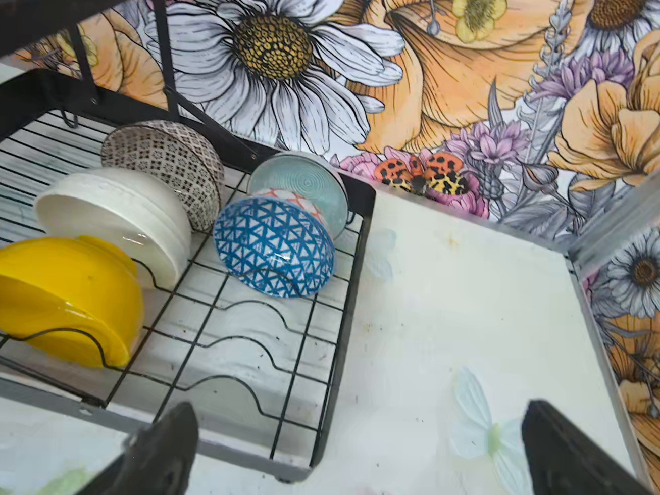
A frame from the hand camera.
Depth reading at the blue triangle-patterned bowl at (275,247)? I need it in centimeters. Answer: 32.1 cm
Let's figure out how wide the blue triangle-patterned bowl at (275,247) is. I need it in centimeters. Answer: 11.7 cm
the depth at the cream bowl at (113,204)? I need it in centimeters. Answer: 24.5 cm
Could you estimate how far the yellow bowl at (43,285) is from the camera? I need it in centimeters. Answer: 20.5 cm
